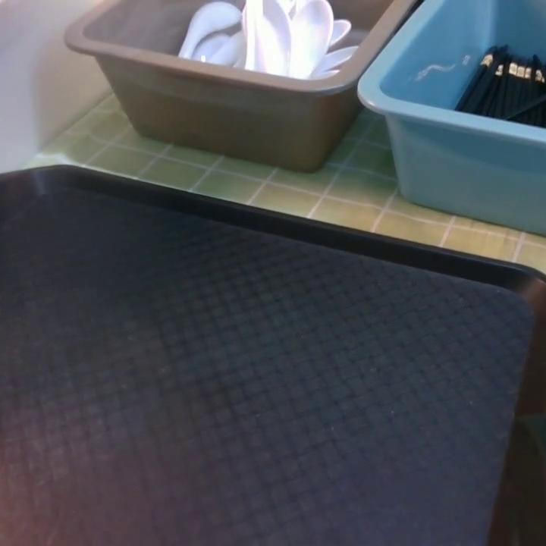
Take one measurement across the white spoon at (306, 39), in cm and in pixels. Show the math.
Actual size ≈ 3.2 cm
Edges: (292, 39), (329, 39)
Apparent size = 329 - 292 = 37 px
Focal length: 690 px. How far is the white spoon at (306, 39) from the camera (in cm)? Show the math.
Depth = focal length × actual size / apparent size = 690 × 3.2 / 37 = 59.7 cm
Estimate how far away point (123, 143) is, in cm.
57.2
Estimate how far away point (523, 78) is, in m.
0.587
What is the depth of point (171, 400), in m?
0.373
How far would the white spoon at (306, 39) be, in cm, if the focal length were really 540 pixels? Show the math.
Depth = focal length × actual size / apparent size = 540 × 3.2 / 37 = 46.7 cm
